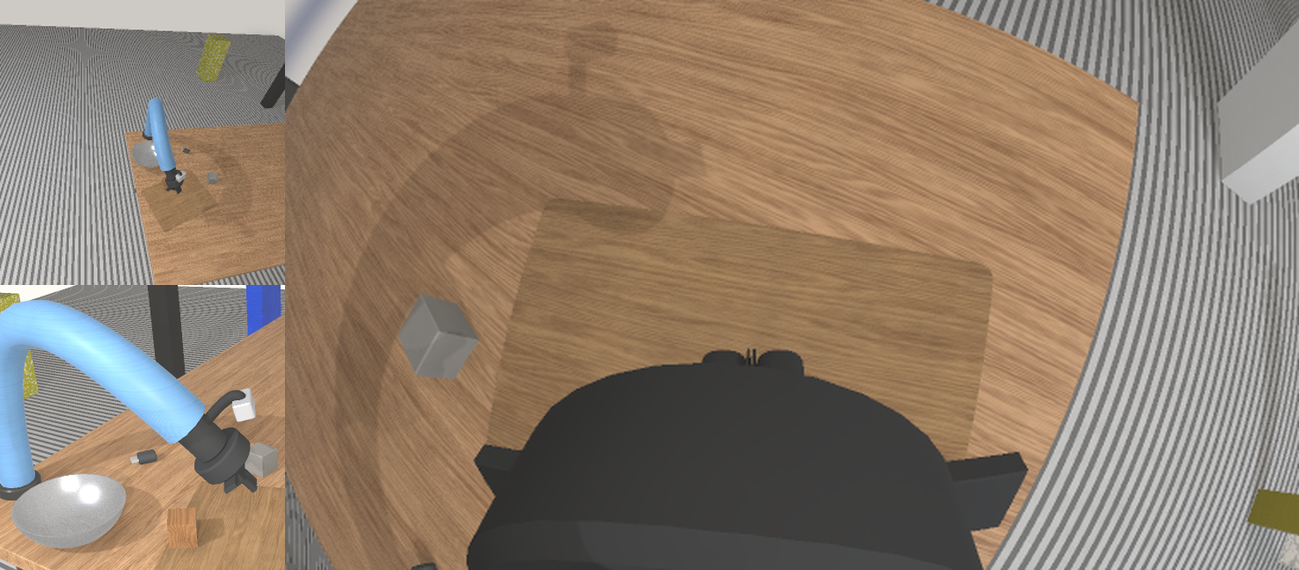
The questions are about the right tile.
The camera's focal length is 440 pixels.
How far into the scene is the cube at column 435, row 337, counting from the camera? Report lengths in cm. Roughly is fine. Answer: 24 cm.
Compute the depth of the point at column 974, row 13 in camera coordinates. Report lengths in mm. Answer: Depth: 1098 mm.
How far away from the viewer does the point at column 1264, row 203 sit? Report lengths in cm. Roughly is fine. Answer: The depth is 84 cm.
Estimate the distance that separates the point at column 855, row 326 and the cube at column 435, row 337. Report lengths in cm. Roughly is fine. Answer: It comes to 29 cm.
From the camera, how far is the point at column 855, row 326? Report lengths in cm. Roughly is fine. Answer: The depth is 25 cm.
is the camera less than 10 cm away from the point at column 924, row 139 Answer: no
